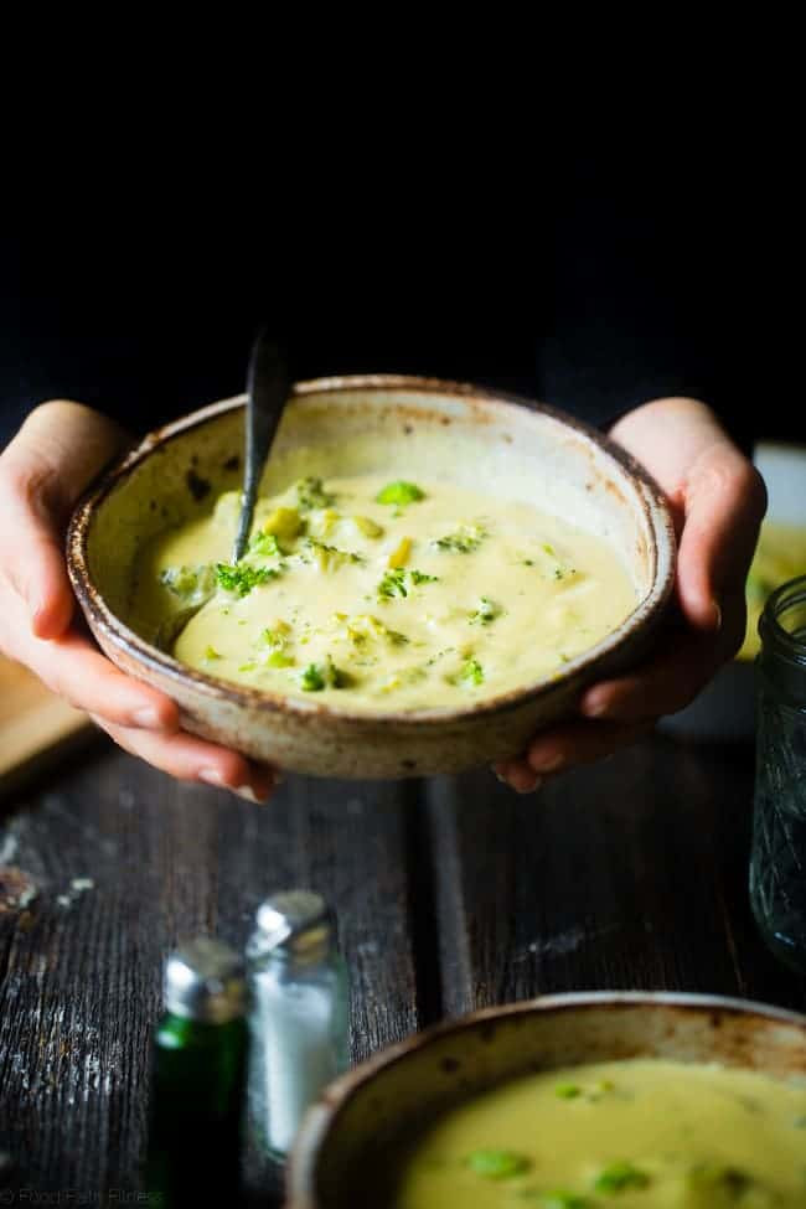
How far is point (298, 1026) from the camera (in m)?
0.62
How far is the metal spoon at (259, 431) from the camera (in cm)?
77.3
